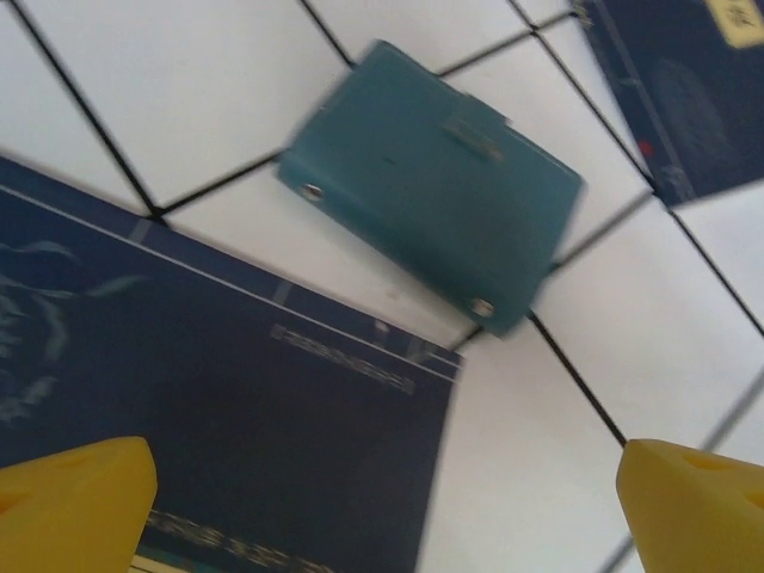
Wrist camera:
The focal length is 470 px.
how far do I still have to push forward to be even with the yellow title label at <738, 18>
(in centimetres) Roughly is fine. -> 24 cm
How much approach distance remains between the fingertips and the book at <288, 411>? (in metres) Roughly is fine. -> 0.04 m
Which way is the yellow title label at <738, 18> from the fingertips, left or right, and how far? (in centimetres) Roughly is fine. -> right by 20 cm
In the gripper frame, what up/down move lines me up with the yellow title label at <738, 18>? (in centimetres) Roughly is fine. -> up by 9 cm
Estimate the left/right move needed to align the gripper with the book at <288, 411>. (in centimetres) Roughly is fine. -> left by 3 cm
